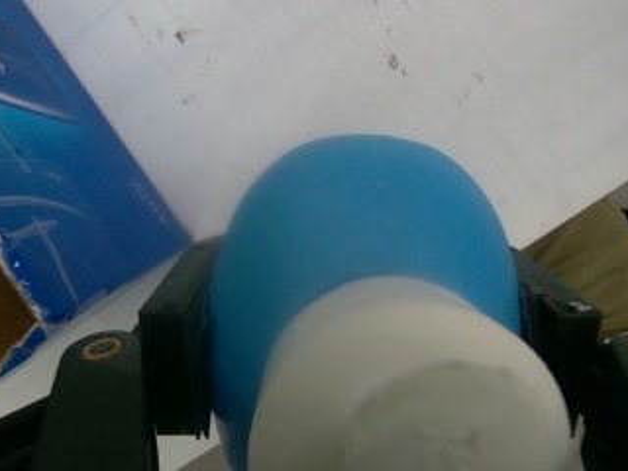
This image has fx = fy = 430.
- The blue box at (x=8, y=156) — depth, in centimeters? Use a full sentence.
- The range from the camera to the blue box at (x=8, y=156) is 17 centimetres.
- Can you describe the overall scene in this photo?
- Black gripper fingers are on either side of a rounded blue object with a white cap-like top, seen close up. Behind it is a white surface with dark scuff marks, with a blue printed box at the left. Some olive-brown material shows at the right edge.
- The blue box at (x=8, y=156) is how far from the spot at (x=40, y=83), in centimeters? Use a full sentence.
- The real-world distance between the spot at (x=40, y=83) and the blue box at (x=8, y=156) is approximately 8 centimetres.
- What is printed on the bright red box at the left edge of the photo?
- The box at the left edge is blue, not red, and its printing is too unclear to read.
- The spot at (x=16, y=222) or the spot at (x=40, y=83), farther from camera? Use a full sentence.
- Looking at the spot at (x=16, y=222) and the spot at (x=40, y=83), the one further back is the spot at (x=40, y=83).
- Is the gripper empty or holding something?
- Holding something
